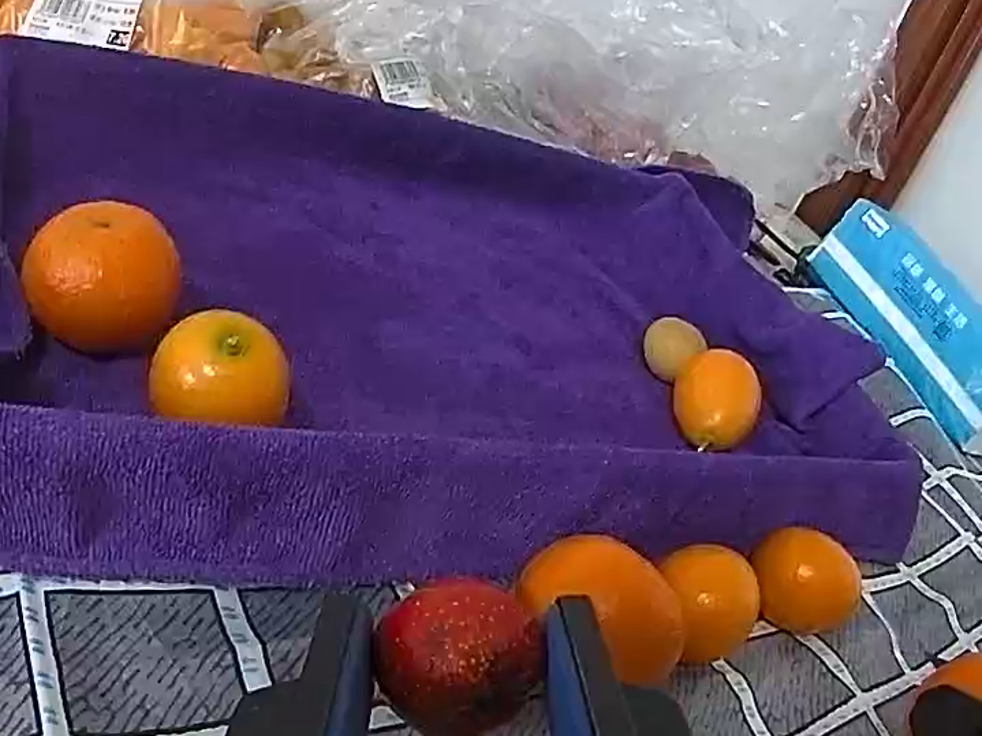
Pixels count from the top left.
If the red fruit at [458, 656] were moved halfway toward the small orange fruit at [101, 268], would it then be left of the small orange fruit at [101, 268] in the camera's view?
no
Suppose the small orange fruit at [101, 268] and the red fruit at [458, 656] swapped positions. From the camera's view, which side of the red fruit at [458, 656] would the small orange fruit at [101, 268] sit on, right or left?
right
